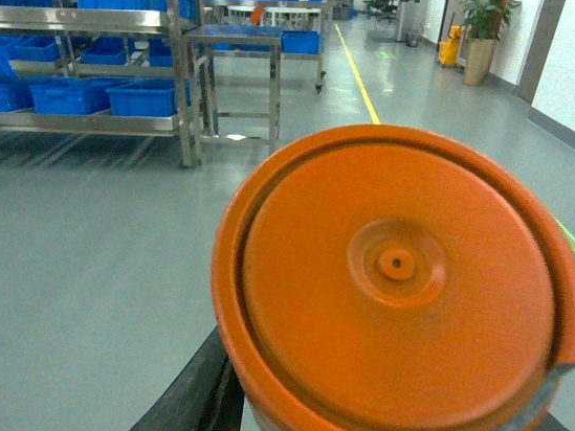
**Estimate the camera's range to point [179, 401]. No need to be exact.**
roughly 7 cm

**What depth does the camera see point [402, 319] at? No need to be exact.**
roughly 7 cm

**distance from camera to point [358, 395]? No need to be exact.**
roughly 6 cm

**Can you see whether point [256, 337] or point [4, 85] is farther from the camera?**
point [4, 85]

**Would you say point [554, 380] lies more than 13 cm from where the camera is?**
no

**If you measured straight from point [554, 380] to point [256, 337] with a ruler, what would you get? No need to be exact.**
roughly 5 cm

**What is the depth value of point [357, 338]? No need to be exact.**
roughly 7 cm

**distance from point [358, 395] to point [179, 401]? No need to be exact.**
roughly 3 cm

